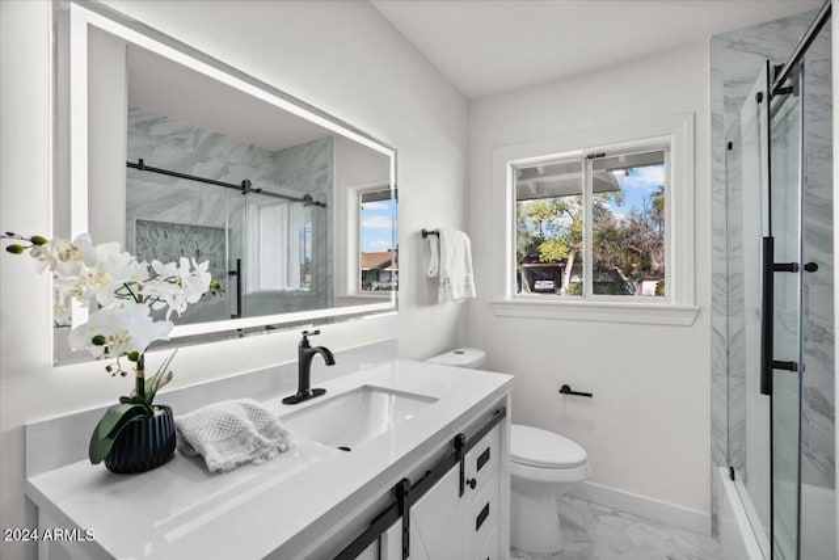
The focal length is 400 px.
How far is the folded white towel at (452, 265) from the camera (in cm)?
212.9
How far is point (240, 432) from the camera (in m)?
0.83
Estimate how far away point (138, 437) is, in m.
0.75
